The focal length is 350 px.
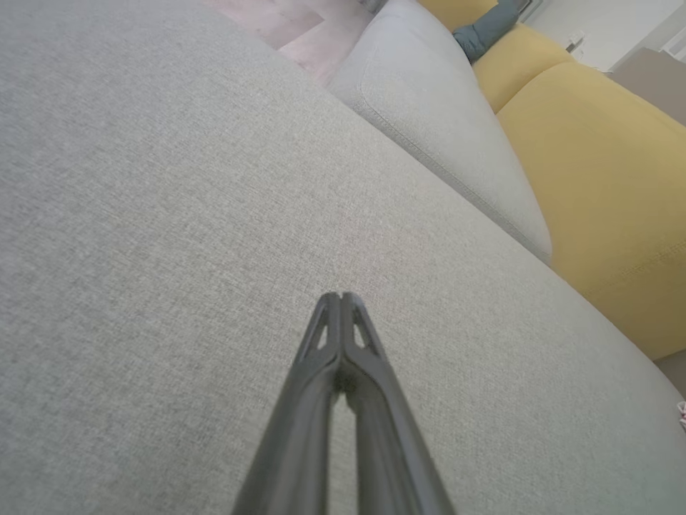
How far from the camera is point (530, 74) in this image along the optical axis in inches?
59.33

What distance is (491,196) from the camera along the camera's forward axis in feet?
2.177

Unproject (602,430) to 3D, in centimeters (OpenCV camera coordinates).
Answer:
(22.5, 14.9, 29.0)

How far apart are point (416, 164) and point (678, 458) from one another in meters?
0.450

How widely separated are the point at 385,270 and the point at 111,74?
0.213m

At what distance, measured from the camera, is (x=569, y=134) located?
3.338ft

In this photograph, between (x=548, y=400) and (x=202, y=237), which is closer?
(x=202, y=237)

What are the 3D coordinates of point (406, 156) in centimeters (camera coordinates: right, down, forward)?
(7.5, -12.0, 42.2)

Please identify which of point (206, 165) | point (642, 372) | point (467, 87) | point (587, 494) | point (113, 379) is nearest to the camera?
point (113, 379)

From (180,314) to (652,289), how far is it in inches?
32.40

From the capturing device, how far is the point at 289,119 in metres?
0.297

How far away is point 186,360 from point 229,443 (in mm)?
38

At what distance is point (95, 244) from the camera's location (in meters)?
0.146

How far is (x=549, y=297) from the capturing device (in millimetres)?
395

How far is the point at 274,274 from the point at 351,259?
5.9 centimetres

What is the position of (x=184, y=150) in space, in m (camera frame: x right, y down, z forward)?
(-0.093, -0.063, 0.205)

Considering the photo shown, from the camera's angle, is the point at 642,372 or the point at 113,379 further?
the point at 642,372

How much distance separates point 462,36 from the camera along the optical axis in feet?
7.121

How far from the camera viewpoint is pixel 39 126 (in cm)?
16.3

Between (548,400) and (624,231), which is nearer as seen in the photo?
(548,400)

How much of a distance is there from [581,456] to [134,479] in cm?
29.7

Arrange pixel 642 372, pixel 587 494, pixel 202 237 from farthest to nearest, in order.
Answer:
pixel 642 372 > pixel 587 494 > pixel 202 237

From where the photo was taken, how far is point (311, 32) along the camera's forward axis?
1.793 meters
